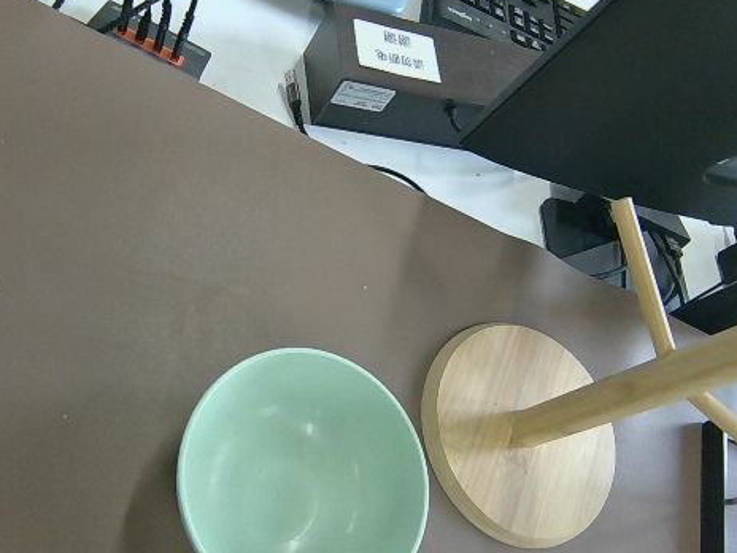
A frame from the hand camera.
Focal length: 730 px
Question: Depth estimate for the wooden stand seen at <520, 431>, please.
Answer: about 477 mm

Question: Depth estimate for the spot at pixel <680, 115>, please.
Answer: about 501 mm

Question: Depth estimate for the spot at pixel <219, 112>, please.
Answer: about 493 mm

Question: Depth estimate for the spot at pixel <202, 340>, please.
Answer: about 422 mm

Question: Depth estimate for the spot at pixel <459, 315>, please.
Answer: about 516 mm

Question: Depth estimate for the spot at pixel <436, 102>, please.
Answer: about 655 mm

